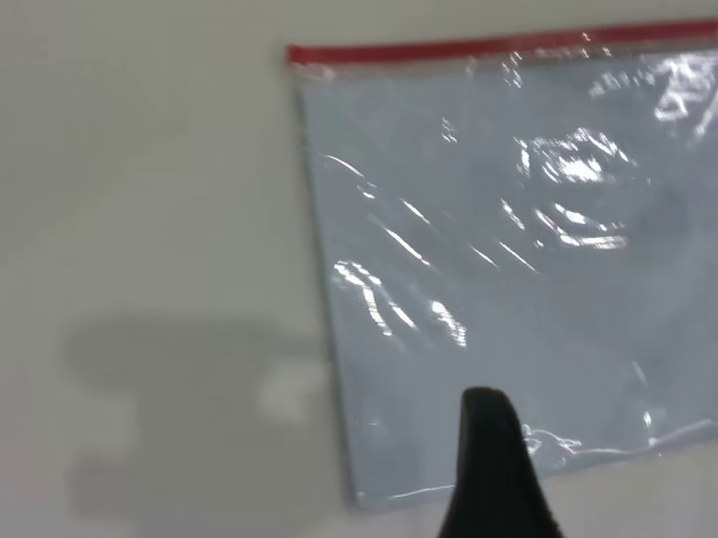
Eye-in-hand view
Tell me the distance between the camera and the spot at pixel (705, 400).
Answer:
~0.387 metres.
How far is the red zipper @ (482, 47) from where the picture was taken?
Answer:
~0.393 metres.
How far away does the spot at pixel (383, 147) sit from the point where this was shot?
Answer:
~0.373 metres.
Estimate, in the real 3D scene, the distance from the spot at pixel (278, 508) to the bag @ (507, 282).
Answer:
~0.164 metres.
Work out how far the spot at pixel (378, 332) is from the red zipper @ (482, 47).
Answer:
~0.171 metres.
How far from the camera would you say the spot at pixel (278, 508) is?
Answer:
~0.330 metres.
